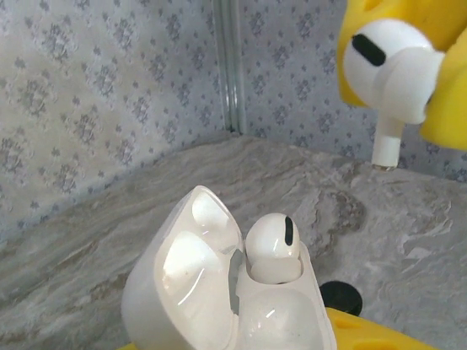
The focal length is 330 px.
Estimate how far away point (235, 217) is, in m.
0.494
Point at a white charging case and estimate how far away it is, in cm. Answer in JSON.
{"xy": [195, 311], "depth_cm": 5.9}
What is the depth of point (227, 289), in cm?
6.8
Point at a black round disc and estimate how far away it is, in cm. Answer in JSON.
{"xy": [341, 297], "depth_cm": 34.4}
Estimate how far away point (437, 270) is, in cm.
40.0
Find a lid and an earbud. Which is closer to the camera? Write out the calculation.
Lid: at (180, 304), depth ~ 5.7 cm
Earbud: at (272, 240), depth ~ 8.2 cm
Depths: 5.7 < 8.2
Closer: lid
